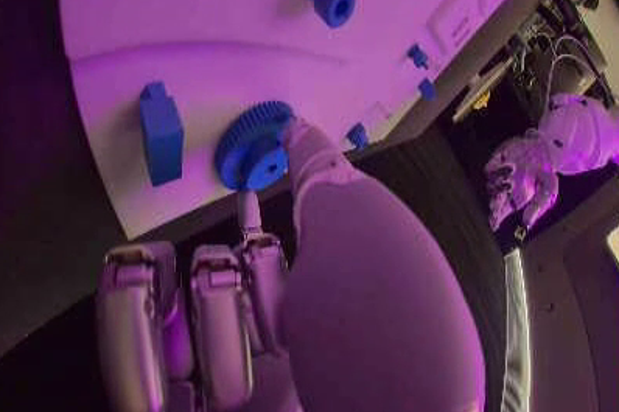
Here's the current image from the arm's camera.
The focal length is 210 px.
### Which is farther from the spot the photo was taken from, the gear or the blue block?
gear

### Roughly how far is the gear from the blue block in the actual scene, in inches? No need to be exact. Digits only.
3

